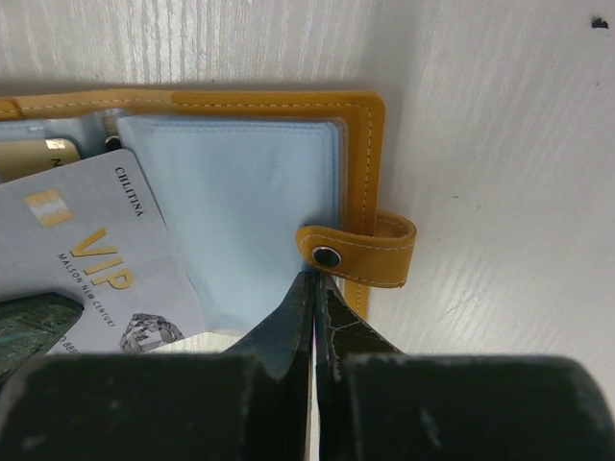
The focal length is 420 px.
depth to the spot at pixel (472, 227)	14.1cm
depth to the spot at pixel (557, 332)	17.2cm
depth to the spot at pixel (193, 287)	15.7cm
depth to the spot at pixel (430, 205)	13.6cm
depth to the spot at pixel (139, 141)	11.9cm
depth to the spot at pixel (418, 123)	12.0cm
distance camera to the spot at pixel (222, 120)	11.4cm
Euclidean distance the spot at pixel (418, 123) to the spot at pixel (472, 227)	4.4cm
